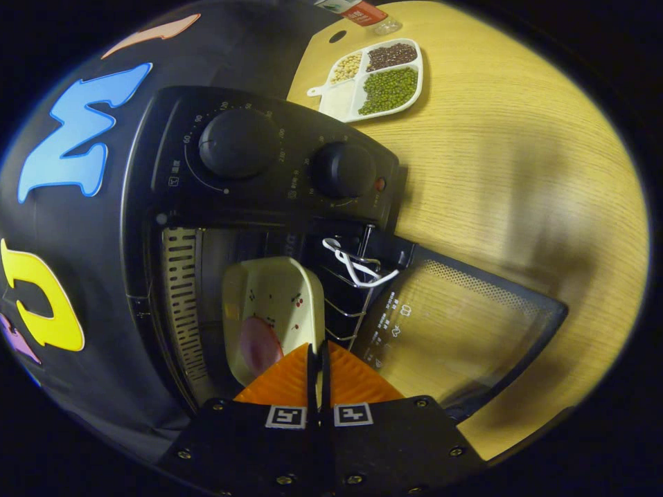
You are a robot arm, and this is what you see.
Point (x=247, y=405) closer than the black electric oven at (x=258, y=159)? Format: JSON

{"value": true}

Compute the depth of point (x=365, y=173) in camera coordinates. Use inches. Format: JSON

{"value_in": 4.9}

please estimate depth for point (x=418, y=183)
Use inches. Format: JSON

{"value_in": 6.5}

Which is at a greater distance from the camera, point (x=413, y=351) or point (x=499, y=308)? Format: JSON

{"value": "point (x=413, y=351)"}

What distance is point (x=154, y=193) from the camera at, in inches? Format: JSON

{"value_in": 2.8}

